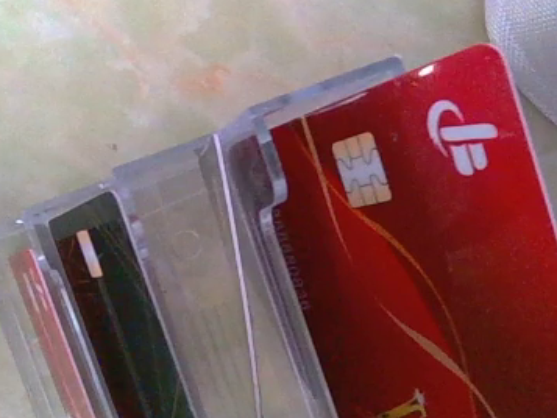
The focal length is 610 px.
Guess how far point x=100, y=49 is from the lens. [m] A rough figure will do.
Maybe 0.18m.
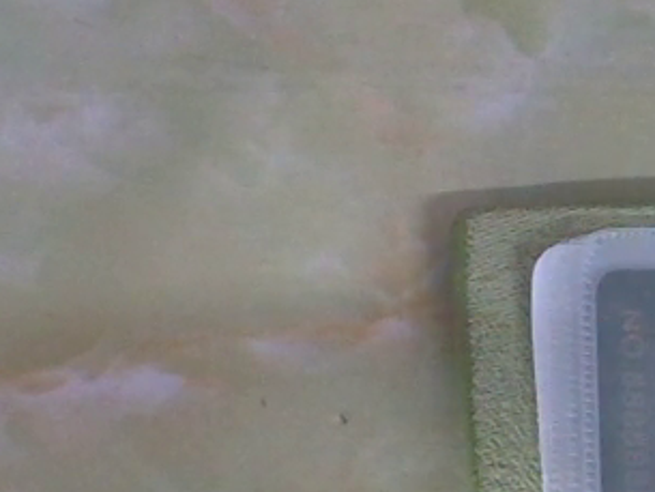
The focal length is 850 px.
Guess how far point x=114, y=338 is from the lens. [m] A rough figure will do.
Maybe 0.10m.
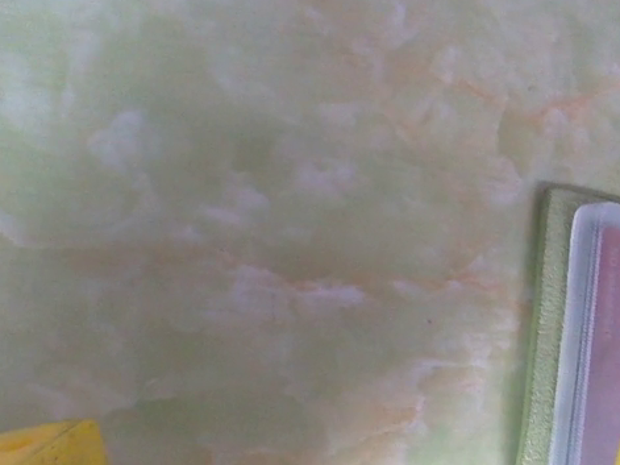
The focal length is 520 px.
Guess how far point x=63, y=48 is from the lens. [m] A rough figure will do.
Maybe 0.12m.
